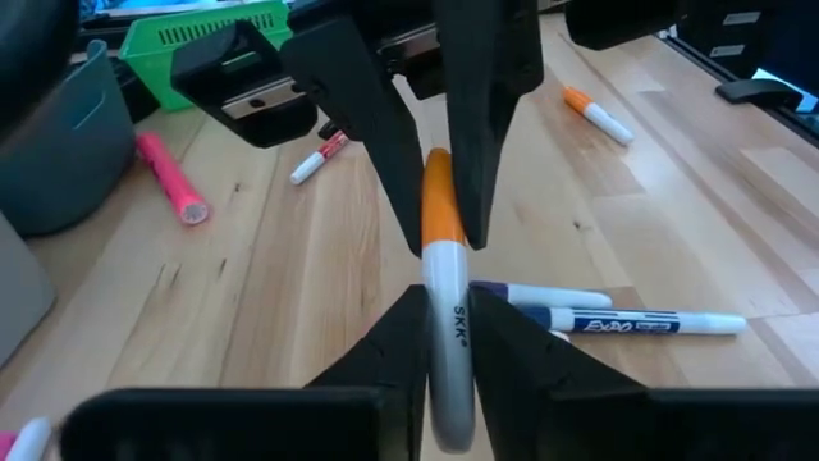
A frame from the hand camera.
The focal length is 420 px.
<question>Sideways, where's the white barrel at (447, 319) compared to the fingertips? Tell me briefly.</question>
<answer>0.002 metres left, approximately.</answer>
<question>How should the jaws travel relative to themselves to get to the orange cap at (439, 219)? Tell me briefly.</question>
<answer>0.003 metres left, 0.020 metres up and 0.014 metres forward, gripper frame.</answer>
